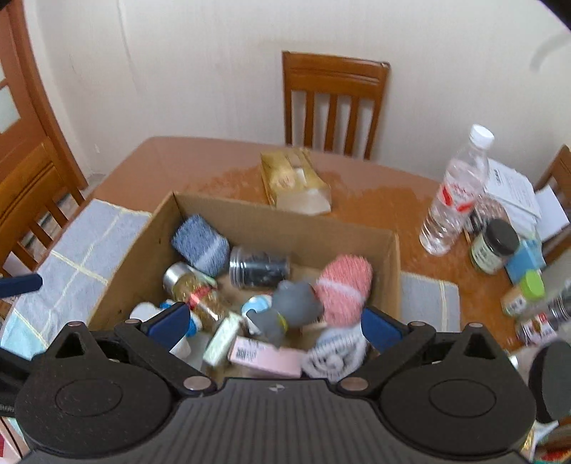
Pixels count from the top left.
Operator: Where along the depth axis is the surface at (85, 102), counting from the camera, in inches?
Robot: about 46.2 inches
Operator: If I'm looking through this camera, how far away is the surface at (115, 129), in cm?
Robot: about 131.3 centimetres
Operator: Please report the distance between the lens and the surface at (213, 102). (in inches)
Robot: about 41.4 inches
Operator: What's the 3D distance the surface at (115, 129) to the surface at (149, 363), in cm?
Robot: about 175.1 centimetres
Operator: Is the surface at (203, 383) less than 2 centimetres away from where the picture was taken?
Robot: no
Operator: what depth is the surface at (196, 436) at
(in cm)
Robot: about 3.8 centimetres
